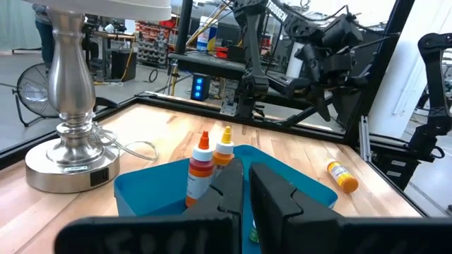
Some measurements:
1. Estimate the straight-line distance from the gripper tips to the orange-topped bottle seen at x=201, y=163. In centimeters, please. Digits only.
22.1
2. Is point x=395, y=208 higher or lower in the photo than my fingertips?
lower
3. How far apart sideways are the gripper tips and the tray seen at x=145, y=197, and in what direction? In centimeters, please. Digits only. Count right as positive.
-13.0
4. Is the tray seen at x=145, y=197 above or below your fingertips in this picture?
below
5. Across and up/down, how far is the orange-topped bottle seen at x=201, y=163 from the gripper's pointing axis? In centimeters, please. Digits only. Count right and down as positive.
(-4.8, 10.0)
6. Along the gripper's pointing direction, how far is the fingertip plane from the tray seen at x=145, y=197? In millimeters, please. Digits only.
178
